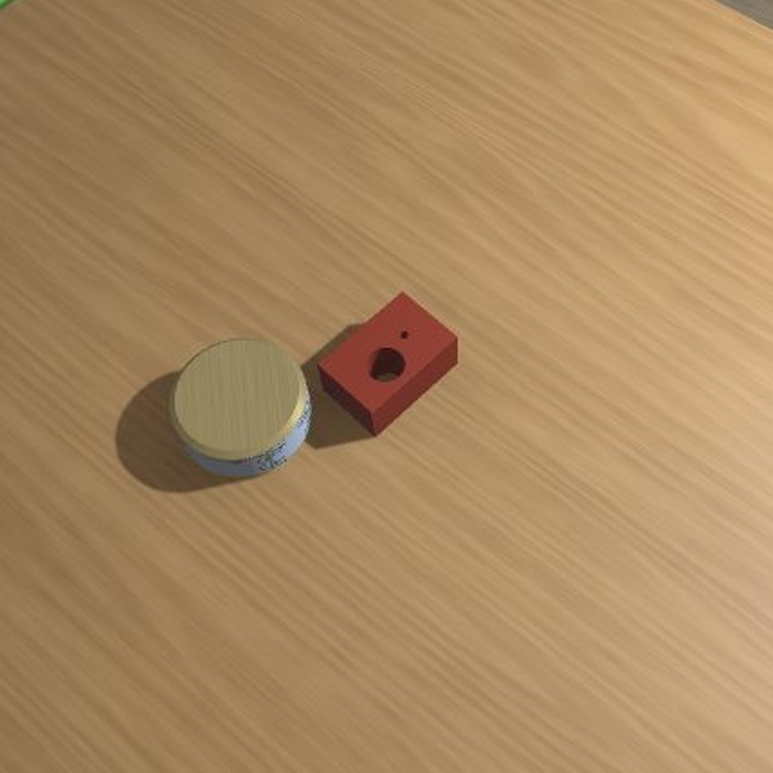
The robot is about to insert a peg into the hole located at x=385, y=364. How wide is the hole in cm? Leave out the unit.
2.5
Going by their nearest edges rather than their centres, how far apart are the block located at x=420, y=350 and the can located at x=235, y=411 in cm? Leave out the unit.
1.0
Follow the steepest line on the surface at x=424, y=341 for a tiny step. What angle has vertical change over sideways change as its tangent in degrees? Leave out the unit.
0
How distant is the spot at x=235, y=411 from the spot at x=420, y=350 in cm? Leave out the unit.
12.1
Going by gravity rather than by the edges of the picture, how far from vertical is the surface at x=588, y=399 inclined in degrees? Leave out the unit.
90
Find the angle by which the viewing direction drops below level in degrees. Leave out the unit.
62
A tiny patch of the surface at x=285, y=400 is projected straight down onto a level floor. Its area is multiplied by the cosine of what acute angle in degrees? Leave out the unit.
0
